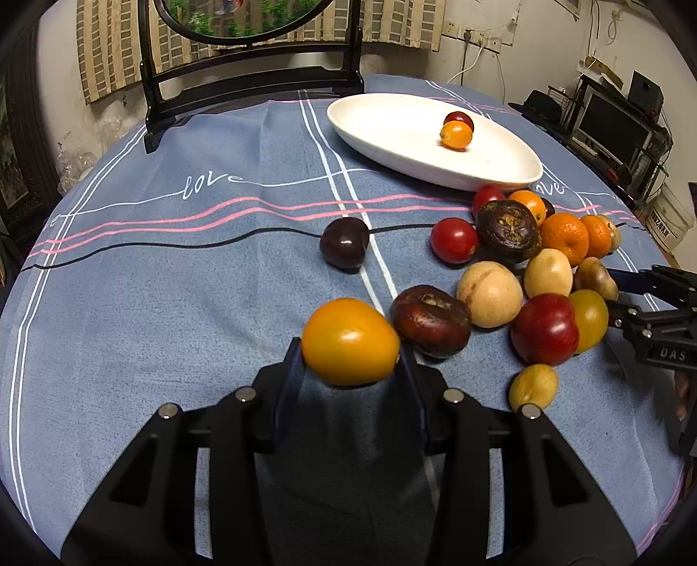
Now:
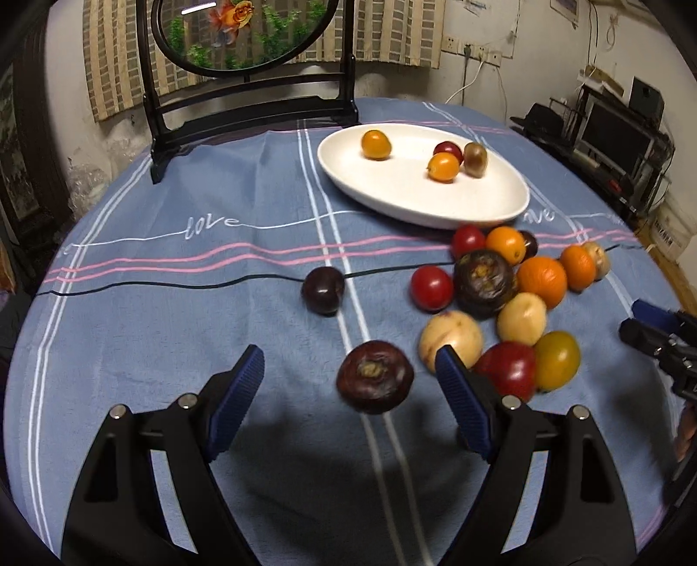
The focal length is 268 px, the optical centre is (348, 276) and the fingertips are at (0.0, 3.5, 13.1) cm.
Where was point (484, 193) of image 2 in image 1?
[498, 161]
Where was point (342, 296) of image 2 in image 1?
[365, 251]
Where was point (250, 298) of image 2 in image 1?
[259, 254]
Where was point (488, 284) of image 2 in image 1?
[515, 234]
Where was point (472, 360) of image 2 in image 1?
[514, 311]
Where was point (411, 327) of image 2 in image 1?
[441, 284]
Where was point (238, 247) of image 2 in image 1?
[244, 201]
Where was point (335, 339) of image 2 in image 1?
[361, 296]
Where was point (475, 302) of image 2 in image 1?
[502, 255]
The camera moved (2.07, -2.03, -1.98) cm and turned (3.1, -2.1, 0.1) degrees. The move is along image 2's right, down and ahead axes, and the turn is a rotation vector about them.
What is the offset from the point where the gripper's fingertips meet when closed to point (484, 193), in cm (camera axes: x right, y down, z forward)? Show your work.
Match in image 1: (498, 161)
Lens distortion: too large to triangulate
Estimated depth ≈ 28.3 cm
Right of the camera ≈ 16.4 cm
Down from the camera ≈ -9.9 cm
From the fingertips = (right, down, depth) - fingertips = (16.4, -9.9, 28.3) - (0.0, 3.5, 13.1) = (16.4, -13.4, 15.2) cm
Between the fingers? no
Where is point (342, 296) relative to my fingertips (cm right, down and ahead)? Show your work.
Match in image 1: (365, 251)
Lens distortion: small
Without the rotation = (365, 251) rotated by (-3.1, 2.1, -0.1) degrees = (375, 265)
Disparity in x = 375 - 342 = 33 px
Pixels from centre = 375 - 348 = 27 px
Depth = (focal length × move right - pixels from centre × move ahead) / disparity = (268 × 2.07 - 27 × (-1.98)) / 33 = (554.76 - (-53.46)) / 33 = 608.22 / 33 = 18.4 cm
Right of the camera = (x - centre x) × depth / focal length = (342 - 348) × 18.4 / 268 = -0.4 cm
Down from the camera = (y - centre y) × depth / focal length = (296 - 276) × 18.4 / 268 = 1.4 cm
From the fingertips = (right, down, depth) - fingertips = (-0.4, 1.4, 18.4) - (0.0, 3.5, 13.1) = (-0.4, -2.1, 5.3) cm
Between the fingers? no
